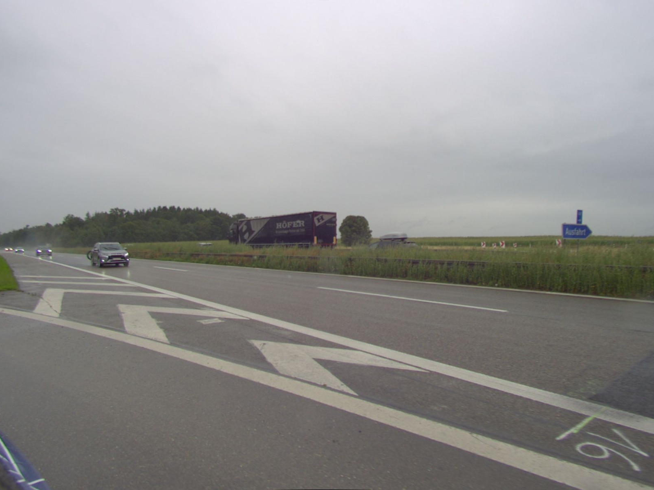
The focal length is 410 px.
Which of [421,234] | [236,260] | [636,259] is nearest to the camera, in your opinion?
[636,259]

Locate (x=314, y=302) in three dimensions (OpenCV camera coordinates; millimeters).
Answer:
(-313, 1342, 9793)

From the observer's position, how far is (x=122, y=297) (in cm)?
1166

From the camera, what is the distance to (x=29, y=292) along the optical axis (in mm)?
13509

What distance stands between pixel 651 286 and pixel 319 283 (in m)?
9.20

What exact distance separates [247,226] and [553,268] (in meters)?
35.3

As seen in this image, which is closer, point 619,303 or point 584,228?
point 619,303

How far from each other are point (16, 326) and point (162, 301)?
10.9 feet

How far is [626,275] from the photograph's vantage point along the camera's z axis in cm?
1005

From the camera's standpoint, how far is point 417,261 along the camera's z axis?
50.8 ft

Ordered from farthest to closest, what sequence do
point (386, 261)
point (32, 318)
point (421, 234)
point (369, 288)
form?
point (421, 234), point (386, 261), point (369, 288), point (32, 318)

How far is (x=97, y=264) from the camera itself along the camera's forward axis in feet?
95.5

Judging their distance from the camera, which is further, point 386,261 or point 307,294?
point 386,261

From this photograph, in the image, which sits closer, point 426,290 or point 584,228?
point 426,290

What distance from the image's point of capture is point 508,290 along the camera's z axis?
11817 millimetres

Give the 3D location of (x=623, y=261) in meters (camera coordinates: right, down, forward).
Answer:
(8.05, 0.44, 11.10)

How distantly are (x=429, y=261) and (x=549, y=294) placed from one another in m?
4.45

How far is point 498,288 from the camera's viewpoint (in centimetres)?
1226

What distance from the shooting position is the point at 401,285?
1344cm

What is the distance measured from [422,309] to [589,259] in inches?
253

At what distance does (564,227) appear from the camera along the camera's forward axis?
2553cm

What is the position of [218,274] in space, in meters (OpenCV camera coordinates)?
(-5.25, 1.40, 19.73)

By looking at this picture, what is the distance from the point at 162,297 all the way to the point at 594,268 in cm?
1171
